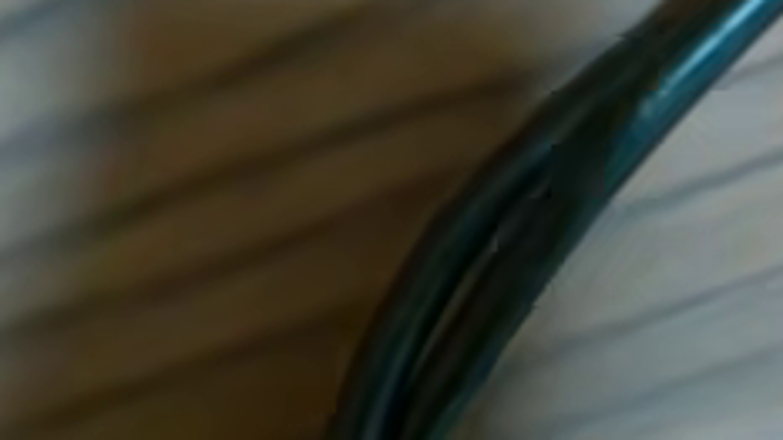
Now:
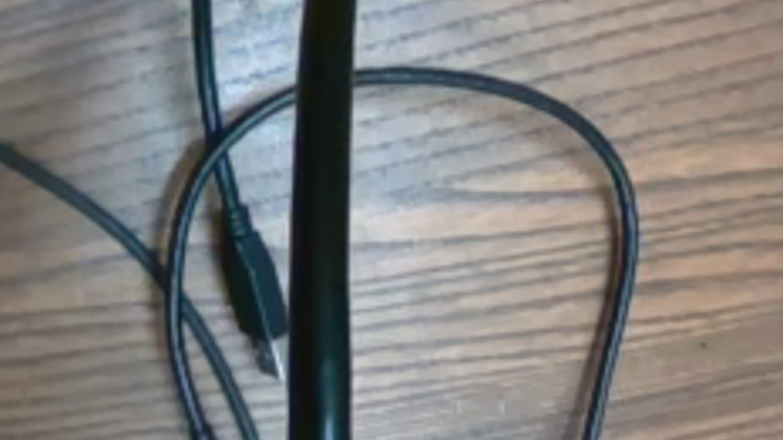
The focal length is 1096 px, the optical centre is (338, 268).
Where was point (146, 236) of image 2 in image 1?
out of view
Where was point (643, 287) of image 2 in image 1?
out of view
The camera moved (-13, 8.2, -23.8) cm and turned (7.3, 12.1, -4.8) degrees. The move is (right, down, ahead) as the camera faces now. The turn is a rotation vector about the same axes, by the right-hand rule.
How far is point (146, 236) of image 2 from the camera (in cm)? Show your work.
Match in image 1: out of view, so can't triangulate
Depth ≈ 29.9 cm
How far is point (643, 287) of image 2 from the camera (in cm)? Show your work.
Match in image 1: out of view, so can't triangulate
Depth ≈ 33.1 cm
